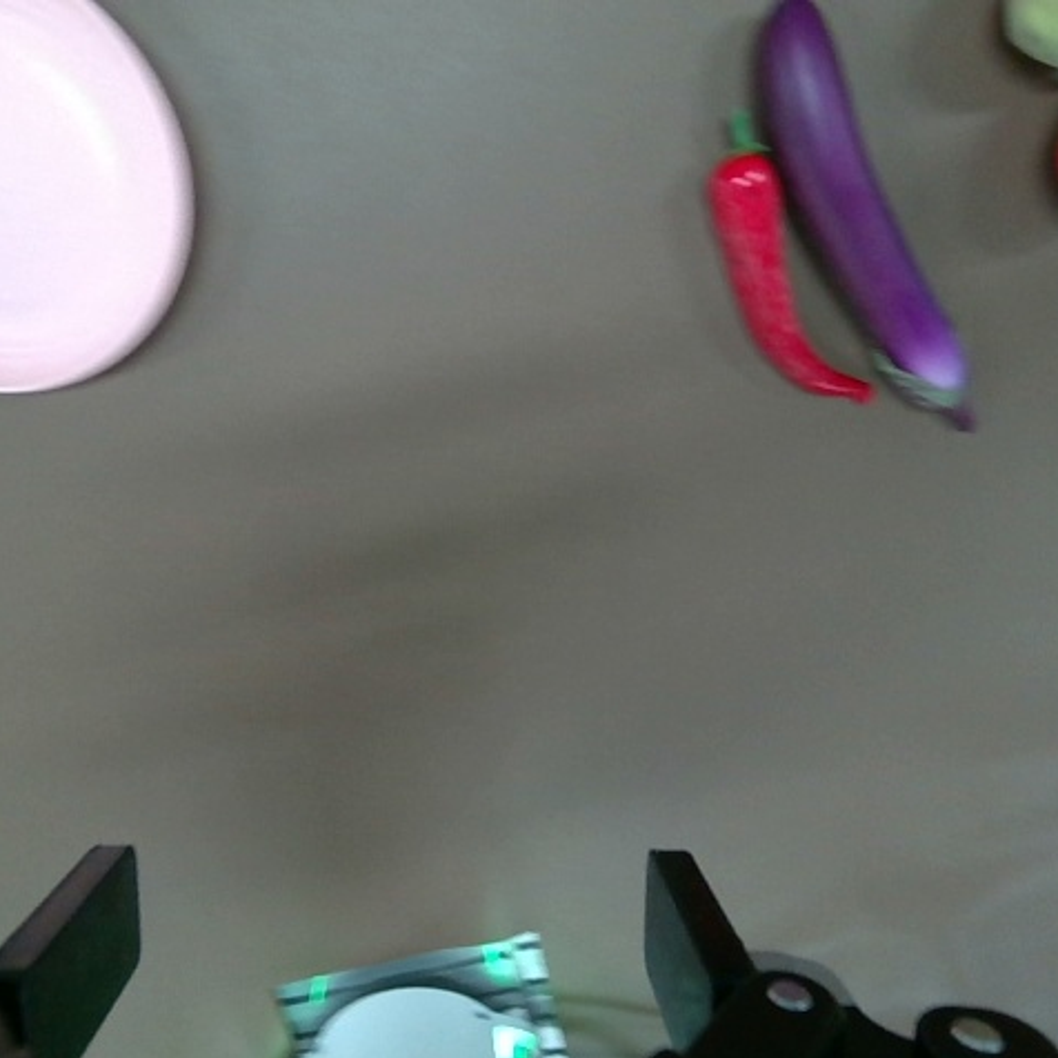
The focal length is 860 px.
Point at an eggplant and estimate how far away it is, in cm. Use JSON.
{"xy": [810, 123], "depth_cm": 40.4}
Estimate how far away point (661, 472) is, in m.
0.500
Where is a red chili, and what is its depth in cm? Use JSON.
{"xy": [745, 190], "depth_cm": 42.1}
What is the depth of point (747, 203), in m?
0.423
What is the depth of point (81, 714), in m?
0.532
